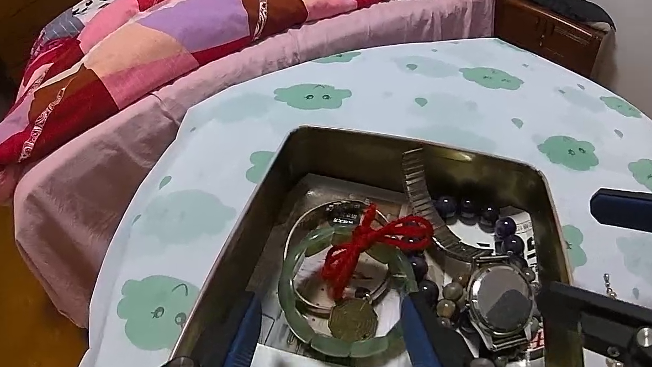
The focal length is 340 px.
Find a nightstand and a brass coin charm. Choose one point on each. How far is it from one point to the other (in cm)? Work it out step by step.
Nightstand: at (526, 24), depth ≈ 115.6 cm
Brass coin charm: at (351, 319), depth ≈ 15.0 cm
Difference in the image plane ≈ 123.9 cm
Depth difference = 115.6 − 15.0 = 100.6 cm
Distance = √(difference in the image plane² + depth difference²) = √(123.9² + 100.6²) = 159.6 cm
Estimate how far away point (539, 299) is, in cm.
10.5
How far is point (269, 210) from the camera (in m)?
0.178
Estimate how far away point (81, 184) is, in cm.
55.2
